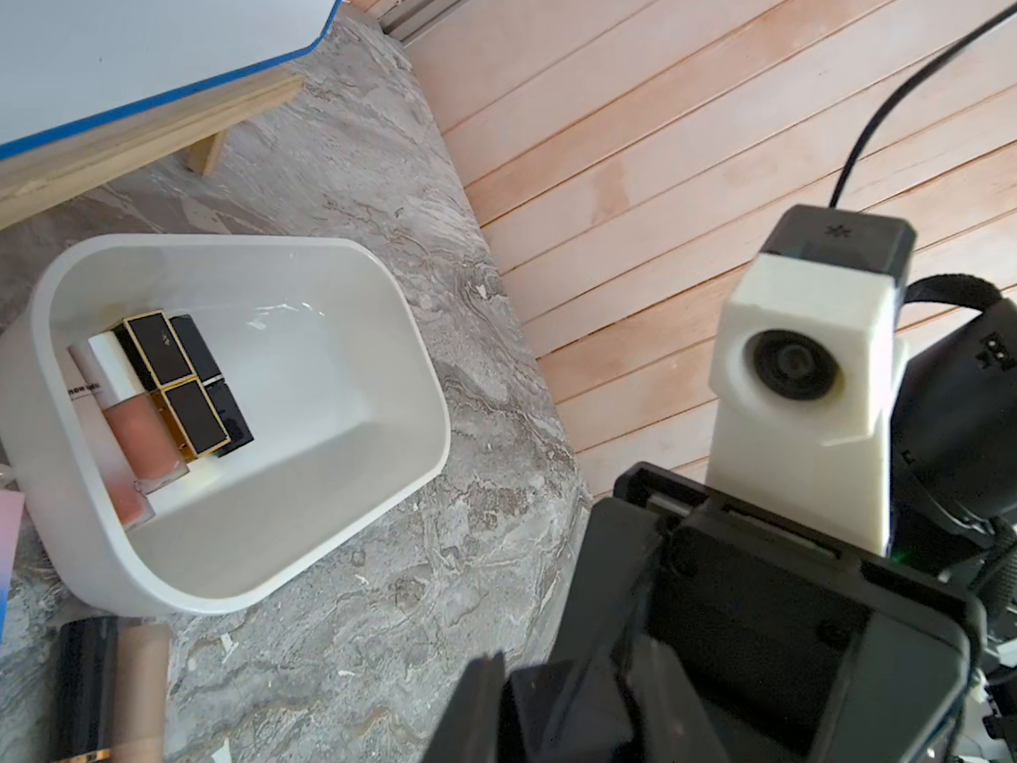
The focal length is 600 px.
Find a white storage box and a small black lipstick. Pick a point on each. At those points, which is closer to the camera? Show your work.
White storage box: pixel (301, 313), depth ≈ 41.9 cm
Small black lipstick: pixel (80, 749), depth ≈ 22.7 cm
Compare the depths: 22.7 < 41.9
Closer to the camera: small black lipstick
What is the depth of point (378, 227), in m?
0.562
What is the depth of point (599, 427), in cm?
81.3
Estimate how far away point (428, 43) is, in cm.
77.2
